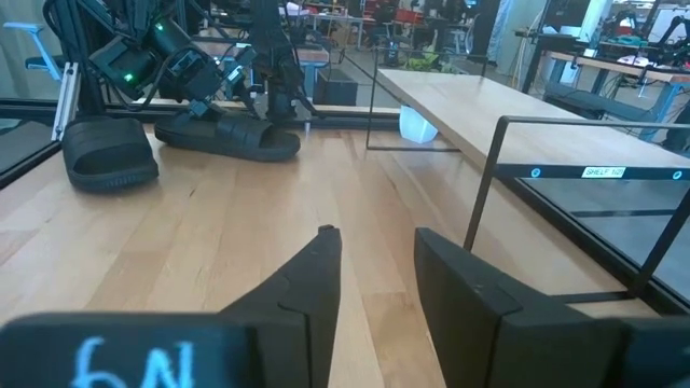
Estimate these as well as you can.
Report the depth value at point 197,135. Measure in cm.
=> I'd estimate 57.5cm.
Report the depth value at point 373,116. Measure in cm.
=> I'd estimate 79.7cm.
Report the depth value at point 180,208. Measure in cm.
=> I'd estimate 44.5cm.
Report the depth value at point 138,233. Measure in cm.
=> I'd estimate 39.4cm.
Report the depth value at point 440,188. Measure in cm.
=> I'd estimate 55.2cm.
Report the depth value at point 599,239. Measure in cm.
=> I'd estimate 41.7cm.
